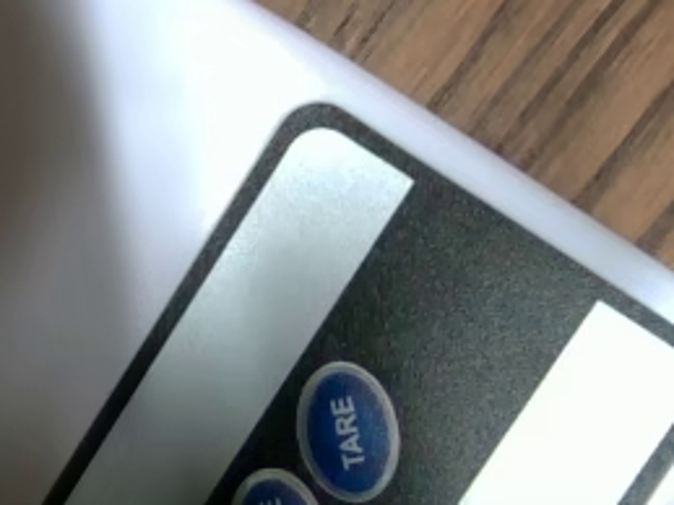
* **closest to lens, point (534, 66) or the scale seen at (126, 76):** the scale seen at (126, 76)
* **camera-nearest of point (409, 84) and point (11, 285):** point (11, 285)
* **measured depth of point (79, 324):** 92 mm
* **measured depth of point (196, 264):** 93 mm
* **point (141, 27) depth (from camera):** 94 mm
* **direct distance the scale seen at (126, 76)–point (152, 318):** 27 mm
